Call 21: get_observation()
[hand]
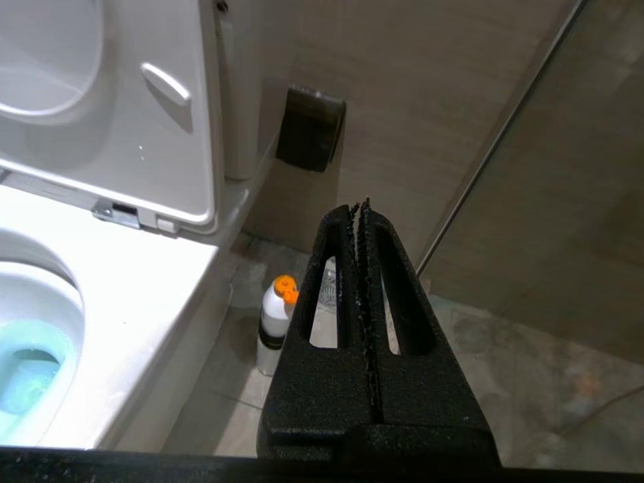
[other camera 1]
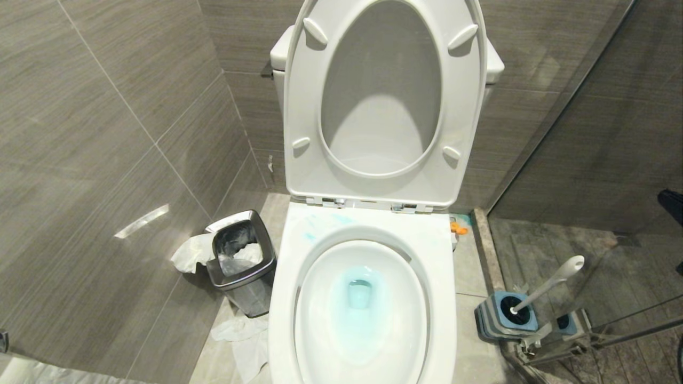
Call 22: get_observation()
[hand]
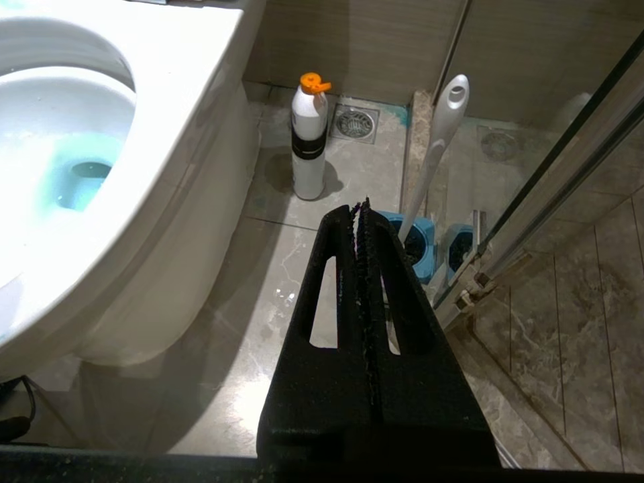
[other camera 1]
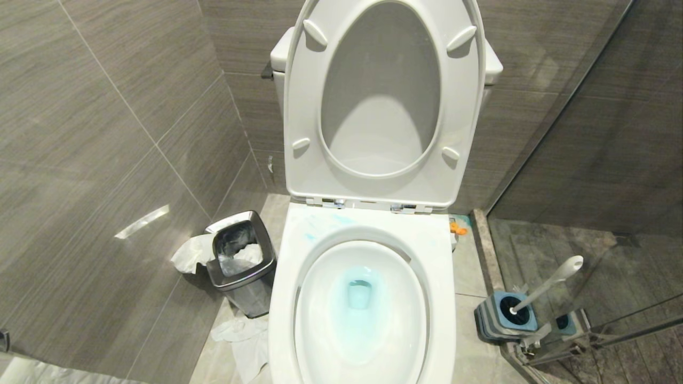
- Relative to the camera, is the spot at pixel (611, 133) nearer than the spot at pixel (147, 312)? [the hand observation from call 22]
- yes
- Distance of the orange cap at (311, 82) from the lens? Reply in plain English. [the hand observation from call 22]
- From the lens, the orange cap at (311, 82) is about 0.645 m away.
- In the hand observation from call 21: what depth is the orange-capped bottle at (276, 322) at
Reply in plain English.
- The orange-capped bottle at (276, 322) has a depth from the camera of 0.664 m.
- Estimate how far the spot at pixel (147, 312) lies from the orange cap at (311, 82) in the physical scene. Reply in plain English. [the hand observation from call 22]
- From the orange cap at (311, 82) to the spot at pixel (147, 312) it is 0.416 m.
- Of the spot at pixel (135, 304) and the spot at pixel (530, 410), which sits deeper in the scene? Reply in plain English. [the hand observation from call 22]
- Of the spot at pixel (135, 304) and the spot at pixel (530, 410), the one with the larger depth is the spot at pixel (530, 410).
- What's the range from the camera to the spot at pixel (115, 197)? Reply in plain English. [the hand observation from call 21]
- The scene depth at the spot at pixel (115, 197) is 0.439 m.
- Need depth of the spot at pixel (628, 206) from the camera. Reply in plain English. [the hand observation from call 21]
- The depth of the spot at pixel (628, 206) is 0.653 m.
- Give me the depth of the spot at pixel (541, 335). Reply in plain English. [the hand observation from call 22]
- From the lens, the spot at pixel (541, 335) is about 0.746 m away.
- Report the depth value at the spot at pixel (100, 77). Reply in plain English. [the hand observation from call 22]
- The spot at pixel (100, 77) has a depth from the camera of 0.518 m.
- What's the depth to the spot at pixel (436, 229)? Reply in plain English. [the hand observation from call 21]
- Seen from the camera, the spot at pixel (436, 229) lies at a depth of 0.817 m.
